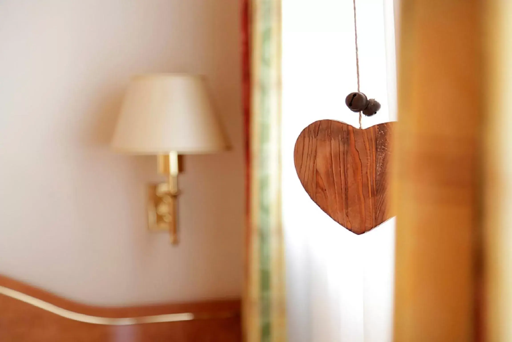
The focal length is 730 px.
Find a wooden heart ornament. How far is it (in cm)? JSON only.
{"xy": [347, 171], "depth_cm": 86.4}
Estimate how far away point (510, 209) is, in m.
0.614
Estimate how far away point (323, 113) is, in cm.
105.8
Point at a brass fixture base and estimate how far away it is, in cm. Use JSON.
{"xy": [165, 198], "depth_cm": 146.3}
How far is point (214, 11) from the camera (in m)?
1.467
